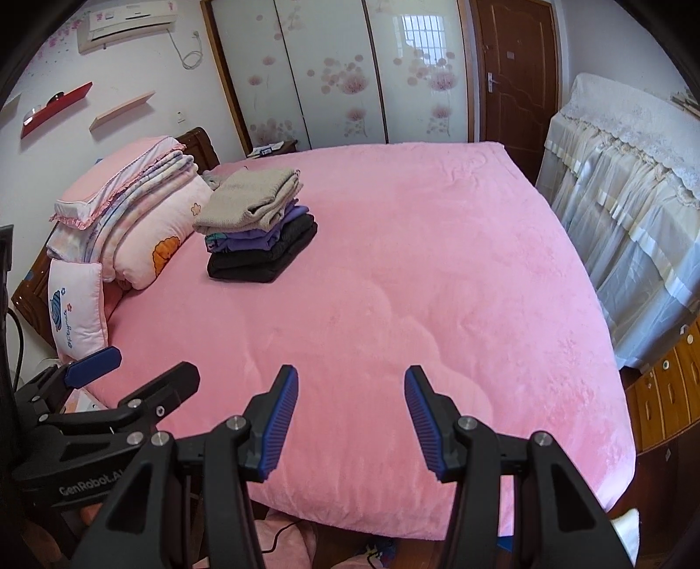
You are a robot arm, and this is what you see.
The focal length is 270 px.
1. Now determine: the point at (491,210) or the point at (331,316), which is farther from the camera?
The point at (491,210)
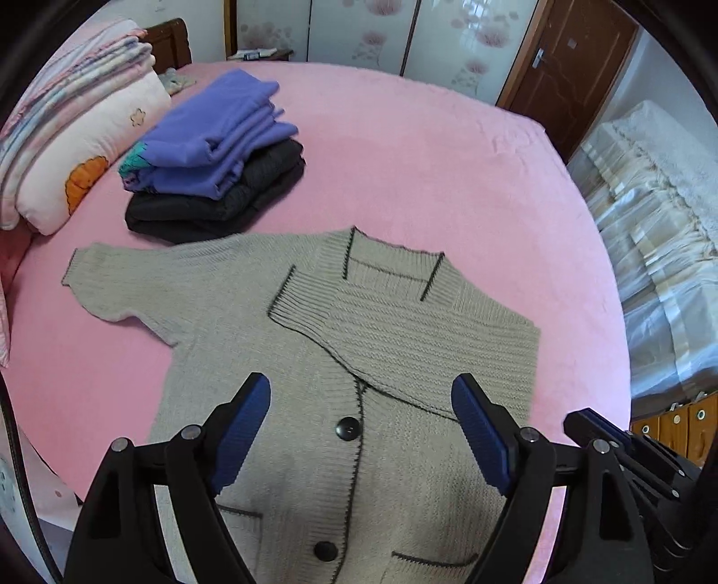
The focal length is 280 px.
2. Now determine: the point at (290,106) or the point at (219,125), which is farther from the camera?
The point at (290,106)
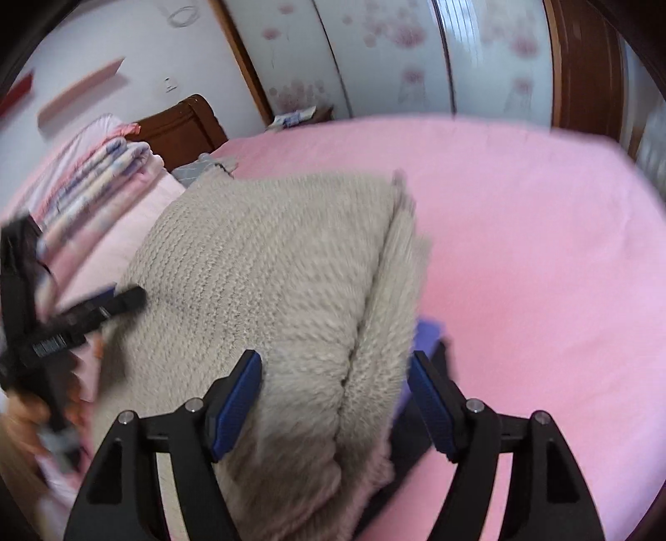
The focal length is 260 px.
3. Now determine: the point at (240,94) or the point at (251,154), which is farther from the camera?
The point at (240,94)
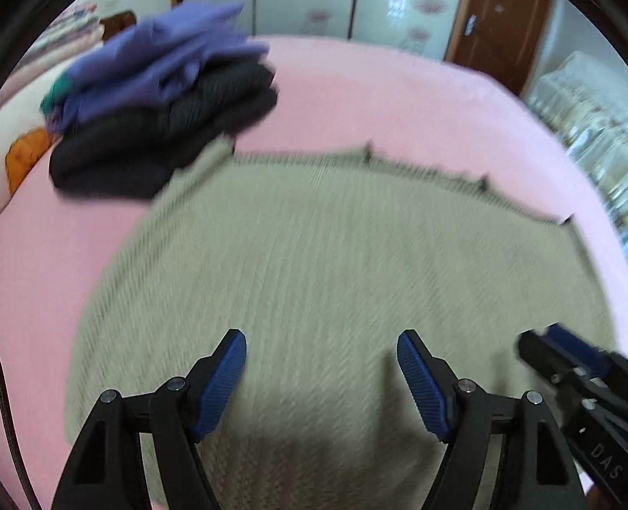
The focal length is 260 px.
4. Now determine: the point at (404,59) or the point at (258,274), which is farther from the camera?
The point at (404,59)
